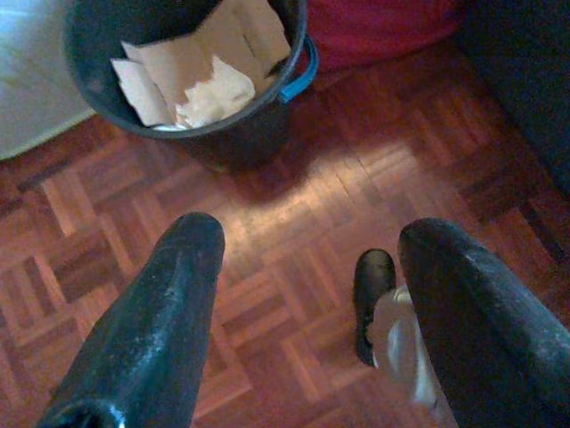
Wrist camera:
<question>Give the 3D distance separating the parquet floor near x=294, y=179 and the black bin near x=223, y=134.</question>
<answer>26 centimeters</answer>
<question>So is the spot at pixel x=394, y=154 further from the camera than 40 centimeters, would you say? (yes/no)</question>
<answer>yes</answer>
<question>Is the black bin near x=223, y=134 nearer to the camera than the parquet floor near x=294, y=179, or the other way round?</question>
<answer>the black bin</answer>
<question>How far off is the spot at pixel x=382, y=288 from whoever took this picture?</question>
<answer>57 centimeters</answer>
<question>What is the distance between the camera and the spot at pixel x=125, y=76?</question>
<answer>49 centimeters</answer>
<question>Please give distance of the spot at pixel x=301, y=32 from the spot at pixel x=382, y=288.</question>
<answer>39 centimeters</answer>
<question>Of the spot at pixel x=247, y=207 and the spot at pixel x=425, y=245, which one is farther from the camera?</question>
<answer>the spot at pixel x=247, y=207</answer>
<question>i need the depth for the spot at pixel x=301, y=32</question>
<answer>40 centimeters</answer>
